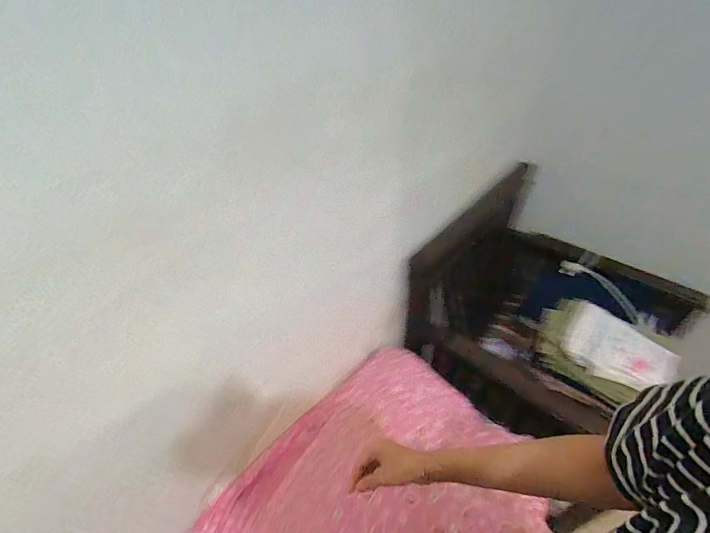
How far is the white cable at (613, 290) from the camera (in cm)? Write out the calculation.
Edges: (562, 260), (655, 326)
Actual span ≈ 35.4 cm
Span in pixels = √((655 − 562)² + (326 − 260)²) = 114 px
Focal length ≈ 350 px
Depth = focal length × actual span ÷ span in pixels = 350 × 35.4 ÷ 114 = 108.7 cm
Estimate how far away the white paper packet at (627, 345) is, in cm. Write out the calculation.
Edges: (564, 314), (675, 376)
Actual span ≈ 28.8 cm
Span in pixels = √((675 − 564)² + (376 − 314)²) = 127 px
Depth = focal length × actual span ÷ span in pixels = 350 × 28.8 ÷ 127 = 79.4 cm
